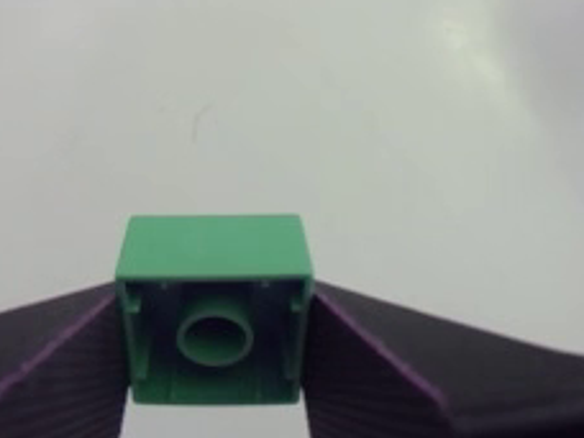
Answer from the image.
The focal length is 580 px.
Tell me the distance from the camera to the green duplo brick at pixel <216, 316>. [mm] No need to be exact. Just the number.
Answer: 101
How far from the camera would you say the spot at pixel <365, 101> is in mm? No need to be exact. Just the number.
Answer: 285
Depth reading at the spot at pixel <236, 434> in mm? No need to be exact. Just the number.
Answer: 248
the depth at the spot at pixel <408, 52> in mm? No need to be exact. Just the number.
Answer: 293
